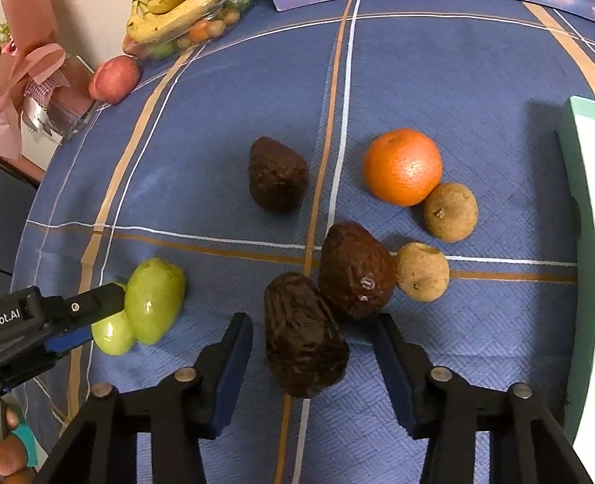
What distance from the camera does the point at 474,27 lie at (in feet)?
0.516

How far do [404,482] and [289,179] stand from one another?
161 millimetres

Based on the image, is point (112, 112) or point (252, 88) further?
point (112, 112)

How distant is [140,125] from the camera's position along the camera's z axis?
0.908ft

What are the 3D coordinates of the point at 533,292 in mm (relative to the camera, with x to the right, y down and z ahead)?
(110, 23, 100)

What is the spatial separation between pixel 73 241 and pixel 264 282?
0.265 metres

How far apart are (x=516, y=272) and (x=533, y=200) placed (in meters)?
0.041

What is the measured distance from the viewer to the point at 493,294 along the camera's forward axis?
10.9 centimetres

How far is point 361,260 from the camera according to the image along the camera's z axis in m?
0.110

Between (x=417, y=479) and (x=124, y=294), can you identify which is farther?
(x=124, y=294)

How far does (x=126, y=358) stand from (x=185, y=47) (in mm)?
395

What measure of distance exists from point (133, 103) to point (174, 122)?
0.506 feet

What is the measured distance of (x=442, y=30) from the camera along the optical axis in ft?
0.548

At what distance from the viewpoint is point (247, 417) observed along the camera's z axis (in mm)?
131

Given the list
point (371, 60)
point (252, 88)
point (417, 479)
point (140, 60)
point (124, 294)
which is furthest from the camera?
point (140, 60)

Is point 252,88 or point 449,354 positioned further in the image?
point 252,88

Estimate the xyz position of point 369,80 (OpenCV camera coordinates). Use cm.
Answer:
(4.9, -11.3, 17.3)

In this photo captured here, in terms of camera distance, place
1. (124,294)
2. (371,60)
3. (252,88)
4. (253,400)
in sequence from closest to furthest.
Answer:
1. (253,400)
2. (124,294)
3. (371,60)
4. (252,88)

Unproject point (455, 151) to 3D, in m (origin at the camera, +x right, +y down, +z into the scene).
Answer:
(0.087, -0.050, 0.136)

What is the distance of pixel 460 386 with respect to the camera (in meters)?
0.063

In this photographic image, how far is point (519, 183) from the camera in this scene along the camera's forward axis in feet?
0.384

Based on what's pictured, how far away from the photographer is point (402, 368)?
0.249 feet

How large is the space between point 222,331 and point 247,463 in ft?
0.258
